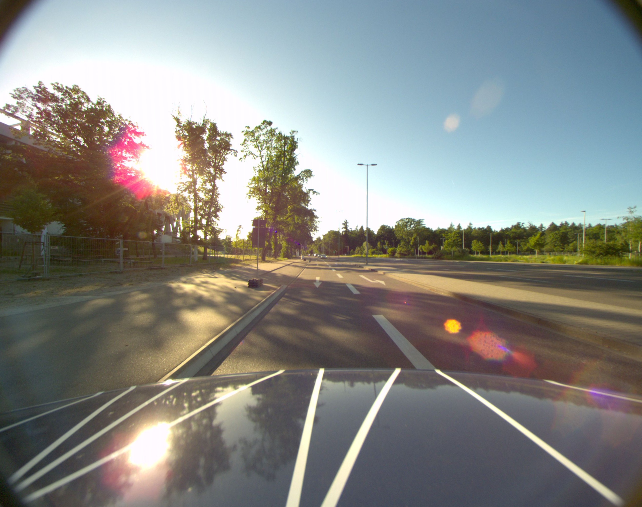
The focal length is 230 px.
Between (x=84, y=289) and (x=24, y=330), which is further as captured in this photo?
(x=84, y=289)

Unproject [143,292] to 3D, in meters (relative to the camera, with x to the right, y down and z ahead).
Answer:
(-6.86, 1.41, 8.64)

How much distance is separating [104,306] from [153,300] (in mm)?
1165

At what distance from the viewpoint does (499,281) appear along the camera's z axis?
11.7m

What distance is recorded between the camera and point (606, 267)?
61.1 feet

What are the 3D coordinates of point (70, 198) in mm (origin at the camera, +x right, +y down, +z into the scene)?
(-27177, -6169, 24337)

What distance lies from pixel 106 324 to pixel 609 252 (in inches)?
1347

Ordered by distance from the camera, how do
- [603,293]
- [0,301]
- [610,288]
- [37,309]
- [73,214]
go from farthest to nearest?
[73,214] → [610,288] → [603,293] → [0,301] → [37,309]

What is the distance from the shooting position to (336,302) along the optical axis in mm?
7830

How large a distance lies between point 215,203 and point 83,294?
2274 cm

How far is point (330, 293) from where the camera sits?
953cm

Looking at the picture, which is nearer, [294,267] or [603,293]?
[603,293]

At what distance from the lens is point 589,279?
11701 mm

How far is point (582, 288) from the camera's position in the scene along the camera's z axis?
934 cm

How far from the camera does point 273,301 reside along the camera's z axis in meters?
8.16

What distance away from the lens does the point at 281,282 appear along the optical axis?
13555mm

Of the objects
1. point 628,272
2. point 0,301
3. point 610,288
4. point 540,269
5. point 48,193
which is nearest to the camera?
point 0,301

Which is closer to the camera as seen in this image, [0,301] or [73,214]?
[0,301]

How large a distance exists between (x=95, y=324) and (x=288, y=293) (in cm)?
607

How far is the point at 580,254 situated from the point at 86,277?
4005 centimetres

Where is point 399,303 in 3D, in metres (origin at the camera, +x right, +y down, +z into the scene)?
(2.50, 1.52, 7.30)

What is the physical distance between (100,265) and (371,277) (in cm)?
2280

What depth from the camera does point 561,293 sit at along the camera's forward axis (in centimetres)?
818
